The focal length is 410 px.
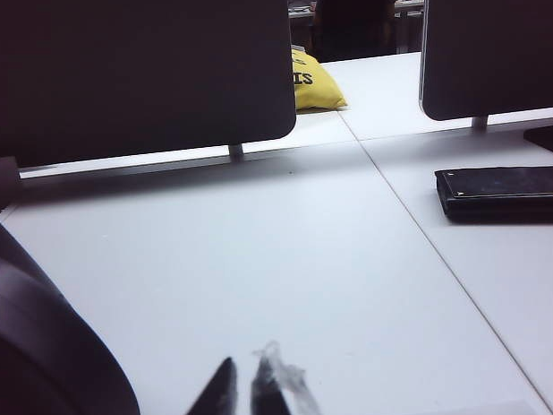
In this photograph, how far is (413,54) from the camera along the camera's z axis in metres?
1.243

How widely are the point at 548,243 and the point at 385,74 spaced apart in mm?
775

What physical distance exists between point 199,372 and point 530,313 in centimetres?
24.9

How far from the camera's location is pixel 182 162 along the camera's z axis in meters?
0.660

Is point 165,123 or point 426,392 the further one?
point 165,123

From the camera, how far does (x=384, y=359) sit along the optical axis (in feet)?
0.927

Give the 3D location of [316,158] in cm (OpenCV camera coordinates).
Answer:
(6.1, -7.5, 62.0)

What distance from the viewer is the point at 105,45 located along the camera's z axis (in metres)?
0.560

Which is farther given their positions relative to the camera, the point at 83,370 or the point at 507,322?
the point at 507,322

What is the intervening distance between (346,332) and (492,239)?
0.187 metres

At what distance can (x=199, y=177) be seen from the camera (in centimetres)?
60.2

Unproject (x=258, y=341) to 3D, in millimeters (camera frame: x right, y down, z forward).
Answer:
(-14, 101, 311)

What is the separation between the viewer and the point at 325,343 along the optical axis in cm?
30.1

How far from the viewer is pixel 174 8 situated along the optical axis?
1.781 ft

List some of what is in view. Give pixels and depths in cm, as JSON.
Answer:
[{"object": "yellow bag", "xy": [311, 80], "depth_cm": 82.4}, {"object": "flat black case", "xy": [504, 192], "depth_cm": 41.6}, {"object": "bare tabletop", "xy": [263, 260], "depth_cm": 40.1}]

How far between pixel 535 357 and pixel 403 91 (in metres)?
0.718

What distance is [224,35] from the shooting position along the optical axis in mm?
561
